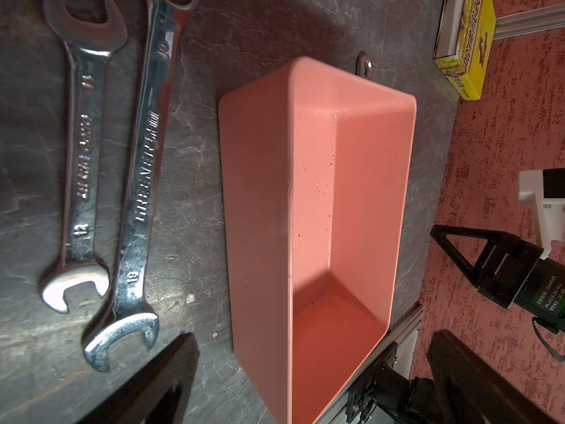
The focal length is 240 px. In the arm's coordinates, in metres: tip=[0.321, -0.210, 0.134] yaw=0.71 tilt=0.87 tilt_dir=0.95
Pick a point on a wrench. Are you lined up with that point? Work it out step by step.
Wrench: at (91, 40)
Where the gripper would land, going straight down: (183, 247)
Error right in the picture ≈ -0.028 m
Error up in the picture ≈ 0.114 m
Picture right, in the arm's axes = (cos(yaw), sin(yaw)) = (cos(0.71), sin(0.71)) = (0.758, 0.652)
Picture up, in the arm's axes = (-sin(yaw), cos(yaw)) = (-0.652, 0.758)
Move = error right × picture right + error up × picture up = -0.028 × (0.758, 0.652) + 0.114 × (-0.652, 0.758) = (-0.096, 0.068) m
Target = tip + move = (0.321, -0.210) + (-0.096, 0.068) = (0.225, -0.142) m
Length of the move = √((-0.096)² + 0.068²) = 0.118 m
Lined up (within 0.02 m)? 0.118 ≥ 0.02, so no
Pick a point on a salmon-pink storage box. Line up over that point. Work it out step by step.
Salmon-pink storage box: at (317, 129)
Where the gripper would land, going straight down: (183, 247)
Error right in the picture ≈ 0.143 m
Error up in the picture ≈ 0.075 m
Picture right, in the arm's axes = (cos(yaw), sin(yaw)) = (cos(0.71), sin(0.71)) = (0.758, 0.652)
Picture up, in the arm's axes = (-sin(yaw), cos(yaw)) = (-0.652, 0.758)
Move = error right × picture right + error up × picture up = 0.143 × (0.758, 0.652) + 0.075 × (-0.652, 0.758) = (0.059, 0.150) m
Target = tip + move = (0.321, -0.210) + (0.059, 0.150) = (0.380, -0.060) m
Length of the move = √(0.059² + 0.150²) = 0.161 m
Lined up already (within 0.02 m)? 0.161 ≥ 0.02, so no
